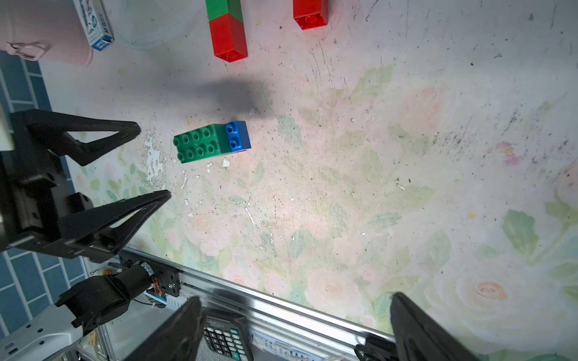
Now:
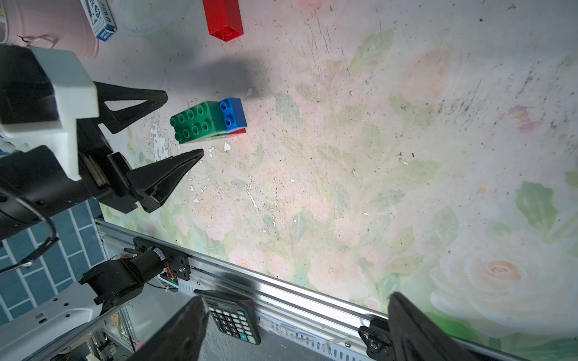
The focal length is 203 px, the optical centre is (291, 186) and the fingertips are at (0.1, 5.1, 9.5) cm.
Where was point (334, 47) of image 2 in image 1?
[337, 77]
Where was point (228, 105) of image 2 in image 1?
[234, 128]
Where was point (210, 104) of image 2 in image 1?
[217, 126]
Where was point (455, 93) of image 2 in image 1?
[449, 126]
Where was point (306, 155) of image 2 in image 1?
[307, 175]
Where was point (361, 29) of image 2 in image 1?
[363, 63]
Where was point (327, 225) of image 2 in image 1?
[325, 244]
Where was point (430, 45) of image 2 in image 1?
[427, 82]
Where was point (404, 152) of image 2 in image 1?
[401, 177]
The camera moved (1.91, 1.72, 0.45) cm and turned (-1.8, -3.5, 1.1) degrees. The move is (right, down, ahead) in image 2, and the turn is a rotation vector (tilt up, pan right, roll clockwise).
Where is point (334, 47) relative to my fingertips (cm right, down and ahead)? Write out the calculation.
In image 1: (337, 77)
Lens distortion: small, but non-square pixels can throw off triangulation
Depth by eye ~ 24.2 cm
Right of the camera ~ 5.1 cm
Down from the camera ~ -15.4 cm
From the fingertips = (right, down, depth) - fingertips = (5.1, -15.4, 24.2) - (0.1, 5.1, 9.5) = (5.0, -20.5, 14.7) cm
Between the fingers? no
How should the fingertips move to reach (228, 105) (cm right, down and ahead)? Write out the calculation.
In image 1: (234, 128)
Lens distortion: small
With the camera's turn undone = (234, 128) rotated by (1.8, 3.5, -1.1) degrees = (246, 123)
Parallax in x = 246 - 228 = 18 px
Pixels from centre = 246 - 291 = -45 px
Depth = (focal length * move right - pixels from centre * move ahead) / parallax = (203 * 1.91 - (-45) * 0.45) / 18 = (387.73 - (-20.25)) / 18 = 407.98 / 18 = 22.7 cm
Right of the camera ~ -7.0 cm
Down from the camera ~ -8.5 cm
From the fingertips = (right, down, depth) - fingertips = (-7.0, -8.5, 22.7) - (0.1, 5.1, 9.5) = (-7.1, -13.6, 13.2) cm
Between the fingers? no
